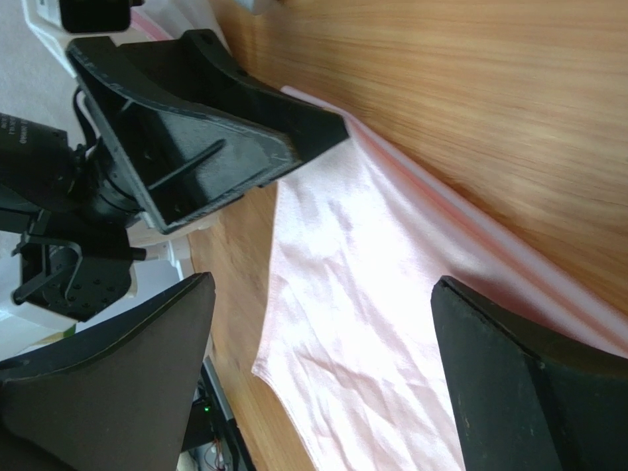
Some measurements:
Query: How far ahead of the fingertips is the cloth near (376, 233), measured along the gripper's pointing direction, in mm?
Result: The approach depth from the fingertips to the cloth near (376, 233) is about 45 millimetres.
Query: Where is the cloth near (376, 233) left-right relative to the gripper fingers, and how far, in mm?
Result: The arm's lateral step to align the jaws with the cloth near (376, 233) is 26 millimetres to the right.
